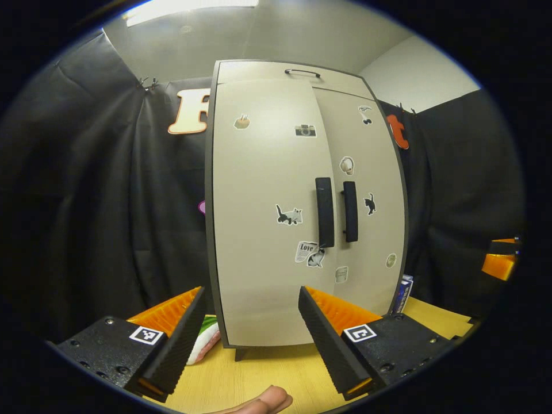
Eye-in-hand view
Q: Along the viewing direction, how far away is the spot at [364, 229]? Answer in a sentence.
A: Seen from the camera, the spot at [364, 229] lies at a depth of 38 cm.
Q: For the spot at [204, 286] and the spot at [348, 161], which is farther from the camera? Answer in a sentence.
A: Comparing the spot at [348, 161] and the spot at [204, 286], the more distant object is the spot at [204, 286].
Q: Depth comparison between the spot at [202, 129] and the spot at [394, 291]: which is farther? Answer in a sentence.
A: Between the spot at [202, 129] and the spot at [394, 291], the object deeper in the scene is the spot at [202, 129].
Q: The spot at [394, 291] from the spot at [172, 176], distance? Answer in a sentence.
A: The straight-line distance between the spot at [394, 291] and the spot at [172, 176] is 90 cm.
Q: The spot at [172, 176] is how far from the camera? Answer in a sentence.
A: From the lens, the spot at [172, 176] is about 65 cm away.
Q: From where this photo was taken, how far away is the spot at [364, 262]? Answer in a sentence.
A: In this image, the depth of the spot at [364, 262] is roughly 38 cm.
Q: If you stretched a string from the spot at [348, 161] straight to the spot at [364, 262], how long would it be? Answer in a sentence.
A: The spot at [348, 161] and the spot at [364, 262] sit about 26 cm from each other.
